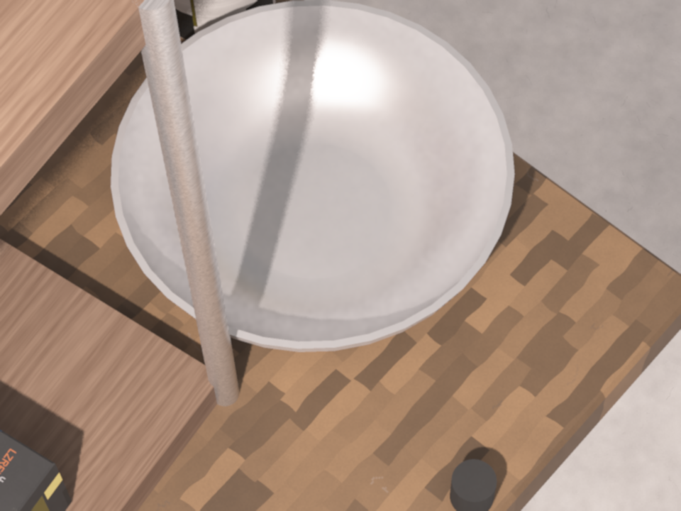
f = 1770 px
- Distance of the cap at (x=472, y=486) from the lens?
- roughly 66.8 centimeters
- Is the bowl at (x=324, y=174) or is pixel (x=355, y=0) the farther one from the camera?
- pixel (x=355, y=0)
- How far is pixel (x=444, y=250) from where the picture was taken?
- roughly 71.9 centimeters
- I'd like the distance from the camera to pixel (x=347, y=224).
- roughly 73.6 centimeters
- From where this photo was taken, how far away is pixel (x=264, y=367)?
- roughly 71.1 centimeters
